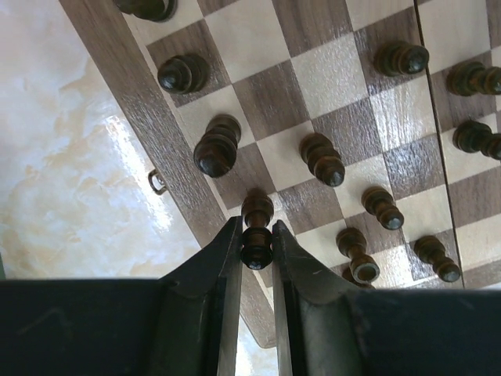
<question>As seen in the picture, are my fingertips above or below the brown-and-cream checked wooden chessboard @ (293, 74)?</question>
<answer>Below.</answer>
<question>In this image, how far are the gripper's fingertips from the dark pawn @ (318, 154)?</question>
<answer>0.046 meters.</answer>
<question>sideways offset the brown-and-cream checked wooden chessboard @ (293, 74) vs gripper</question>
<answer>Right by 0.017 meters.</answer>
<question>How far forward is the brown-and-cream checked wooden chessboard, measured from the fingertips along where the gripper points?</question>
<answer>0.053 meters.</answer>
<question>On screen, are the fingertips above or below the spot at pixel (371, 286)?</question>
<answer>Above.</answer>
